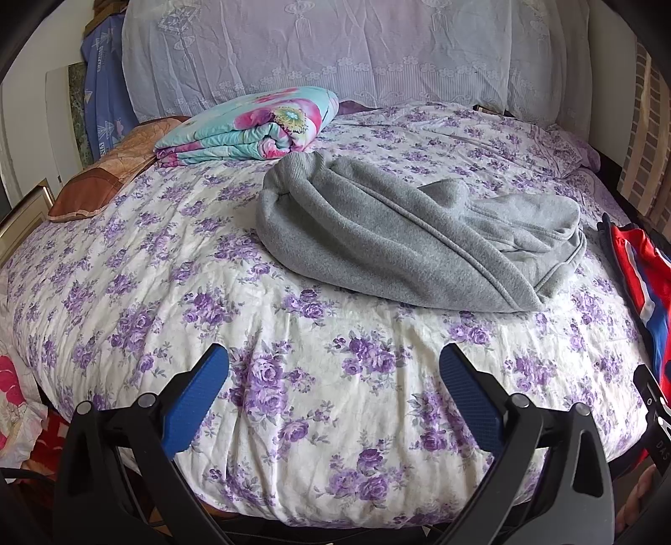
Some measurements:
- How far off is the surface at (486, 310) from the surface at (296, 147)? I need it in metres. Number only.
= 0.474
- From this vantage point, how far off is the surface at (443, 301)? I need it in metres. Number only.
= 0.213
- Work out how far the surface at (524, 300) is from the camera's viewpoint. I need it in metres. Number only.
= 0.189
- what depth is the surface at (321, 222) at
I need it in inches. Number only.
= 9.6
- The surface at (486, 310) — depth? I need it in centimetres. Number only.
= 20.7
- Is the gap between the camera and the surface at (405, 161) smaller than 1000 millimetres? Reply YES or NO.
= YES
